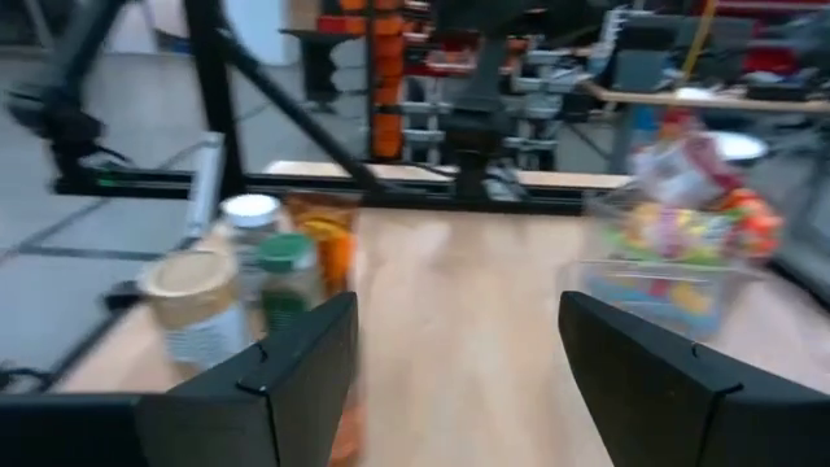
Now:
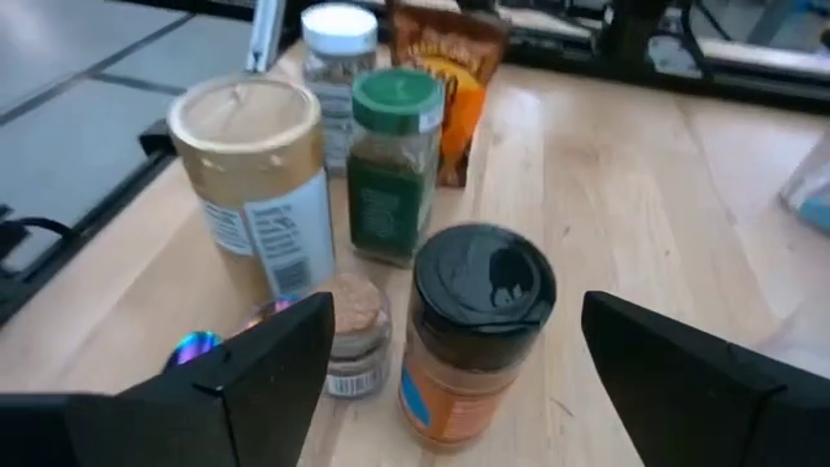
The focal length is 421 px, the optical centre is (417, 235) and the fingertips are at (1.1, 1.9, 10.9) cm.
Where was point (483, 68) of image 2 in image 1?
[348, 222]
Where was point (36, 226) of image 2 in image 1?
[22, 372]
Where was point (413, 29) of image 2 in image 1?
[299, 204]
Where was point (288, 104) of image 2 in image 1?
[214, 263]
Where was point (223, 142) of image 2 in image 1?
[179, 290]
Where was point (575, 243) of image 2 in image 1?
[433, 329]
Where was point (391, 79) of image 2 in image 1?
[278, 241]
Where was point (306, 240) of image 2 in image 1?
[228, 346]
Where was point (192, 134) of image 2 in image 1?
[160, 289]
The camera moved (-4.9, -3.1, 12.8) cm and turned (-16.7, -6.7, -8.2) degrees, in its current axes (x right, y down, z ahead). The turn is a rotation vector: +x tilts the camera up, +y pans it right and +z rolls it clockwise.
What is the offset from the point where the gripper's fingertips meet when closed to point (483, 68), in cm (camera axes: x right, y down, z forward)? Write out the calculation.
In image 1: (348, 222)
Lens distortion: small
With the camera's turn undone = (348, 222) rotated by (16.7, 6.7, 8.2) degrees = (407, 89)
Parallax in x = 407 - 483 = -76 px
Pixels from centre = 407 - 417 = -10 px
Depth = (focal length × move right - pixels from centre × move ahead) / parallax = (421 × (-4.9) - (-10) × 12.8) / (-76) = (-2062.9 - (-128)) / (-76) = -1934.9 / (-76) = 25.5 cm
Right of the camera = (x - centre x) × depth / focal length = (483 - 417) × 25.5 / 421 = 4.0 cm
Down from the camera = (y - centre y) × depth / focal length = (68 - 235) × 25.5 / 421 = -10.1 cm
Offset = (right, down, depth) - fingertips = (4.0, -10.1, 25.5) - (1.1, 1.9, 10.9) = (2.9, -12.0, 14.6) cm
Between the fingers? no
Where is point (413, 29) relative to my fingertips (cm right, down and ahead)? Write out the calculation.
In image 1: (299, 204)
Lens distortion: small
With the camera's turn undone = (299, 204) rotated by (16.7, 6.7, 8.2) degrees = (359, 63)
Parallax in x = 359 - 413 = -54 px
Pixels from centre = 359 - 417 = -58 px
Depth = (focal length × move right - pixels from centre × move ahead) / parallax = (421 × (-4.9) - (-58) × 12.8) / (-54) = (-2062.9 - (-742.4)) / (-54) = -1320.5 / (-54) = 24.5 cm
Right of the camera = (x - centre x) × depth / focal length = (413 - 417) × 24.5 / 421 = -0.2 cm
Down from the camera = (y - centre y) × depth / focal length = (29 - 235) × 24.5 / 421 = -12.0 cm
Offset = (right, down, depth) - fingertips = (-0.2, -12.0, 24.5) - (1.1, 1.9, 10.9) = (-1.3, -13.9, 13.6) cm
Between the fingers? no
